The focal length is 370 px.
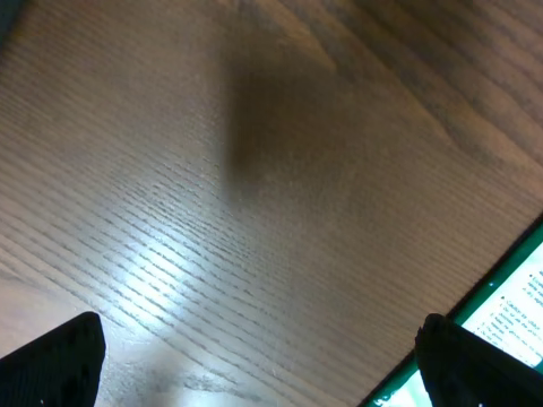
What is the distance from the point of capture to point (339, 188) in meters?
0.195

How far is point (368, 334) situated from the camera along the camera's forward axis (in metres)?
0.210

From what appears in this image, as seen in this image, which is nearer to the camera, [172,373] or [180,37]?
[180,37]

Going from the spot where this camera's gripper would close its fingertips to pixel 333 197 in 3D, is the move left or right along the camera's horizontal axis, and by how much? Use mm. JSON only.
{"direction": "right", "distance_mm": 37}

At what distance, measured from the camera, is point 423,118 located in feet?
0.629

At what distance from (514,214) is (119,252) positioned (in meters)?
0.215

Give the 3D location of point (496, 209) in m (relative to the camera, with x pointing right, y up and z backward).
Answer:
(0.122, -0.003, -0.202)

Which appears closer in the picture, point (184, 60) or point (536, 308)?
point (184, 60)

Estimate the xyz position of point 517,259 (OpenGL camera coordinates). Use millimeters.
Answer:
(133, -30, -202)

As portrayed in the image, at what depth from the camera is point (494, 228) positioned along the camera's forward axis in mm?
204

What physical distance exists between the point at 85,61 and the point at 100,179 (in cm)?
5.9

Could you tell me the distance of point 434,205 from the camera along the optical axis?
7.87 inches

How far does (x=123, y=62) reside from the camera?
17.9 centimetres

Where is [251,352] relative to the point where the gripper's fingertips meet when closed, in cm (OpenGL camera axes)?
(-0.7, -5.1, -11.3)

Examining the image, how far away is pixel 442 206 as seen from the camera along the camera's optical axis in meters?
0.200

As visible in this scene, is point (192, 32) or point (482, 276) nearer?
point (192, 32)

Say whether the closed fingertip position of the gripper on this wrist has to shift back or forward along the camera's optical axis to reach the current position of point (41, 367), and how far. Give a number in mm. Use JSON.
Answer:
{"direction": "back", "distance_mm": 27}

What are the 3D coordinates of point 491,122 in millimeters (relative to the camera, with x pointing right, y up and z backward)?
(115, 42, -194)

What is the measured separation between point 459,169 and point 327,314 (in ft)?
0.349

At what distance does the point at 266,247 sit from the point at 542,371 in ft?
0.554

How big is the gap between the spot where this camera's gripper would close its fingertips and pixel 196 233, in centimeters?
10.8

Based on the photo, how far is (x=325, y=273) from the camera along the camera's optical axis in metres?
0.203

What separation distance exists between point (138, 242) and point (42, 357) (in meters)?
0.129

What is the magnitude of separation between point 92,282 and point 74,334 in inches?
5.09

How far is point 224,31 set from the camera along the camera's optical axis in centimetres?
18.0
